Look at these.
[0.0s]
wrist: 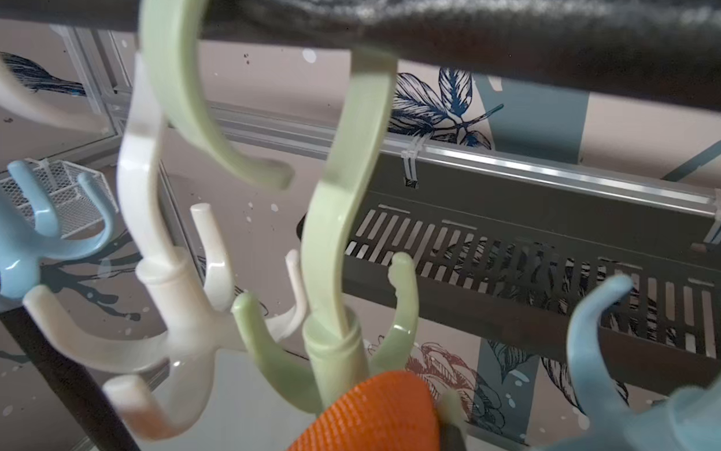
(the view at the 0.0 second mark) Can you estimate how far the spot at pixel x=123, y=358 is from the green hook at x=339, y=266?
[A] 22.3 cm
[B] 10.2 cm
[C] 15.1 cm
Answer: B
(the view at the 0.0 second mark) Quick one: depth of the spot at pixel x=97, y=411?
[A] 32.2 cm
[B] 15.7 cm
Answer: A
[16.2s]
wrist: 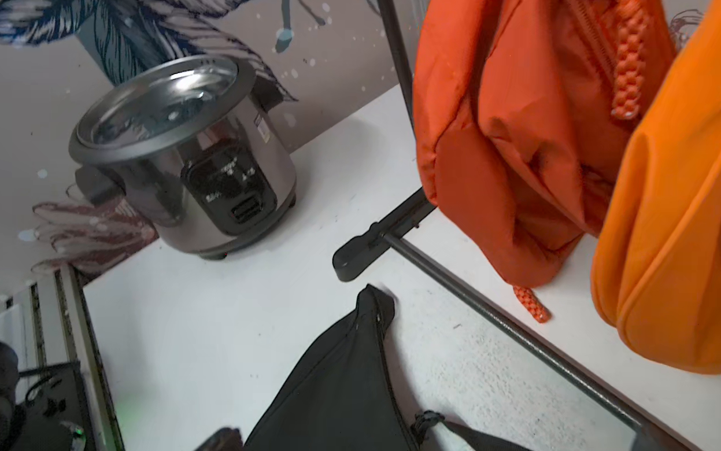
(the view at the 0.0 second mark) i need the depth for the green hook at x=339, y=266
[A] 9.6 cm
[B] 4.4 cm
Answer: A
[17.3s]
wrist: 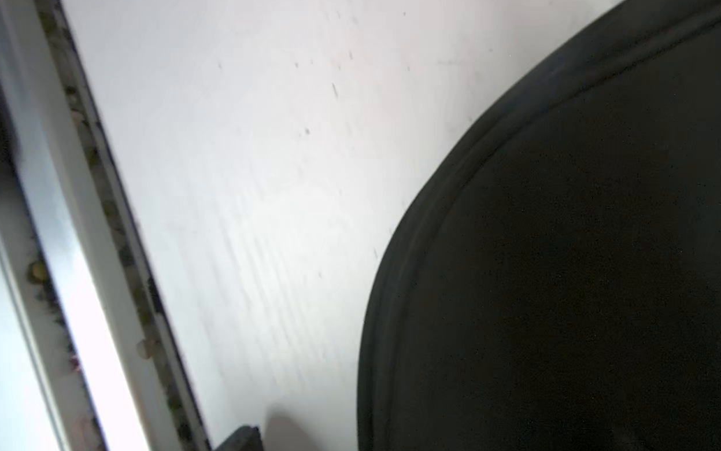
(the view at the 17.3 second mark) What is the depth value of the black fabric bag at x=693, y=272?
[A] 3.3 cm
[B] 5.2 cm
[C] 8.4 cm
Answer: C
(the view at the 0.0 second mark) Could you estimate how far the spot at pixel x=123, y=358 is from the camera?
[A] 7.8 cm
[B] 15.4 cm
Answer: B
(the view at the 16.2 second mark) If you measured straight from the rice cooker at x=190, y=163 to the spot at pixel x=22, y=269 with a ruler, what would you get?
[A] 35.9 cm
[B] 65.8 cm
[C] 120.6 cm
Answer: A
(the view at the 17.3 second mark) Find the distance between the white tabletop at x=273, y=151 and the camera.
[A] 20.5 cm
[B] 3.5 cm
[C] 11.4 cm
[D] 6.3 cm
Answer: C
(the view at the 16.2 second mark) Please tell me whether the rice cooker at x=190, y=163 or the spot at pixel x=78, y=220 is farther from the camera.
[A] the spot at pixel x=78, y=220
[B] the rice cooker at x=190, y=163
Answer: A
